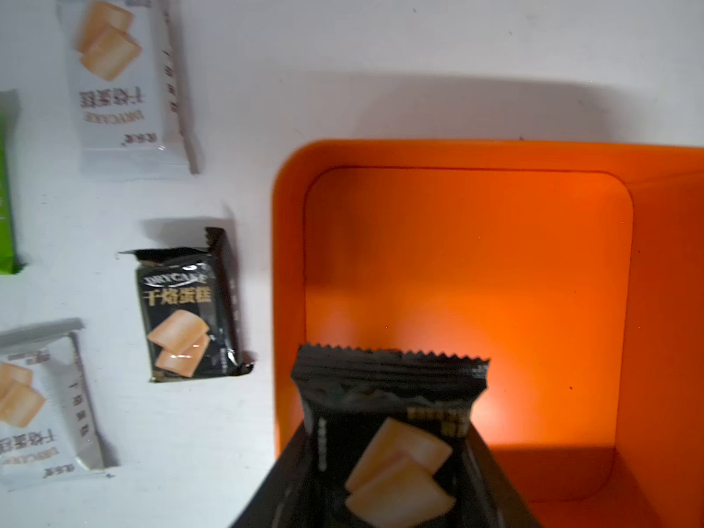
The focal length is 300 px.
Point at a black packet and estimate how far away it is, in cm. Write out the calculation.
Location: (184, 277)
Edge pixels: (179, 247), (203, 378)
Apparent size = sqrt((203 - 179)**2 + (378 - 247)**2) = 133 px
Real size ~ 6.3 cm
Depth = focal length * real size / apparent size = 300 * 6.3 / 133 = 14.2 cm
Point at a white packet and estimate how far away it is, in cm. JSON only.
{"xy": [120, 64], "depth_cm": 13.9}
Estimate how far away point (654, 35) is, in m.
0.160
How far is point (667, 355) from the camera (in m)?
0.147
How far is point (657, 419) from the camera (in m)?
0.152
